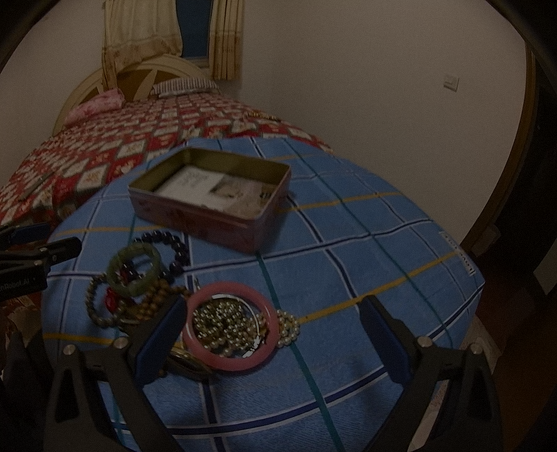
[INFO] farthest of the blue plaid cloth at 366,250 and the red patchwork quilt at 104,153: red patchwork quilt
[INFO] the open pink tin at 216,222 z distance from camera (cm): 21.6
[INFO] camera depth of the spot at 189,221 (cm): 22.9
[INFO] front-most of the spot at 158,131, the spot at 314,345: spot at 314,345
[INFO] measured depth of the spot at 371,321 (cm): 9.2
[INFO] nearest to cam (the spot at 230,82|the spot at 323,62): spot at 323,62
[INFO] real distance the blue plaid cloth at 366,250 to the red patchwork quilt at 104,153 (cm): 66.1
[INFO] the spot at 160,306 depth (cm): 15.0
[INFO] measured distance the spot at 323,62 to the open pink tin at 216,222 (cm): 181.3
